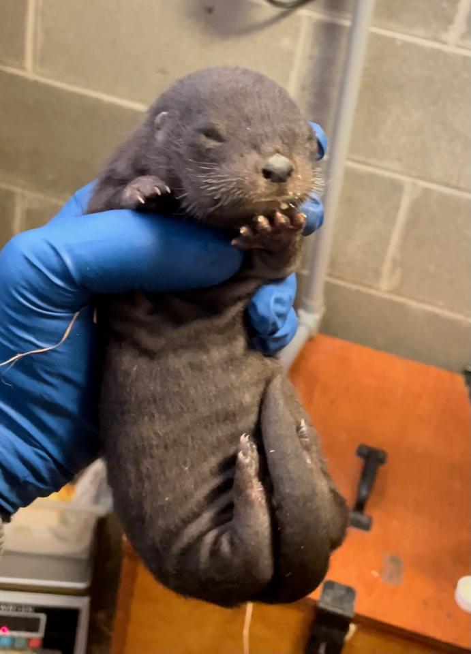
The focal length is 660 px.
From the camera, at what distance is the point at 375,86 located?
4.15ft

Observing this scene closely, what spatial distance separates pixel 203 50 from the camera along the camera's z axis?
132 centimetres

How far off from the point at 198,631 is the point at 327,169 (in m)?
0.87

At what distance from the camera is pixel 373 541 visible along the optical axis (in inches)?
39.9

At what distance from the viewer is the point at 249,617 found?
1.00 meters

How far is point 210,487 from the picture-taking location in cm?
64

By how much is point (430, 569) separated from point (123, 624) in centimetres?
51

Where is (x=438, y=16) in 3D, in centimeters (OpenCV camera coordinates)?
(37, -56, 119)

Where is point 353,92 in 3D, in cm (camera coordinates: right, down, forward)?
(22, -43, 122)

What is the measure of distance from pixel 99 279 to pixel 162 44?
2.75 ft

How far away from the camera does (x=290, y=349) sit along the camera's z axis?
132 centimetres

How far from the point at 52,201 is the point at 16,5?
424 mm

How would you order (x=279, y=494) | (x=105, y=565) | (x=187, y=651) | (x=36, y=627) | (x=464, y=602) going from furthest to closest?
1. (x=105, y=565)
2. (x=36, y=627)
3. (x=187, y=651)
4. (x=464, y=602)
5. (x=279, y=494)

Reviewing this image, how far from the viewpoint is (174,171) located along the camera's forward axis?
0.66m

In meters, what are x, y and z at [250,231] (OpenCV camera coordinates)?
(0.01, -0.09, 0.64)

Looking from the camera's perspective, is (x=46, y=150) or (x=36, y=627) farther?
(x=46, y=150)

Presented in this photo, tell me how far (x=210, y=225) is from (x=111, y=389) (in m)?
0.20

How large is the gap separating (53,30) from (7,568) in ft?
3.60

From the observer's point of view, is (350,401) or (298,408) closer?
(298,408)

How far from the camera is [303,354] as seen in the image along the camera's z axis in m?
1.41

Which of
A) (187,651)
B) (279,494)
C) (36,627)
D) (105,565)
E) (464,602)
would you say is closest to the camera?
(279,494)

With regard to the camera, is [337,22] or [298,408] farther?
[337,22]

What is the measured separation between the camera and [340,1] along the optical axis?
3.98ft
